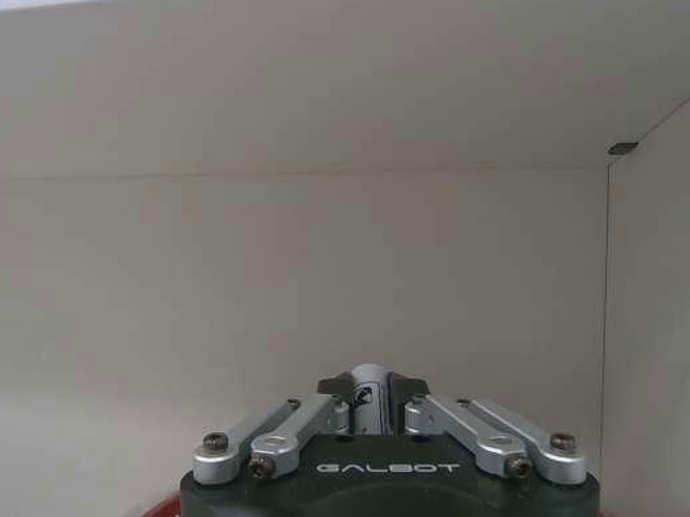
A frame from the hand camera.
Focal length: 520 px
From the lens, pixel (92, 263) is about 414mm away.
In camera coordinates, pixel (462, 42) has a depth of 171mm.
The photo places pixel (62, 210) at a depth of 421mm.
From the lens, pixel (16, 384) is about 432mm away.
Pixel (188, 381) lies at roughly 393mm from the camera.
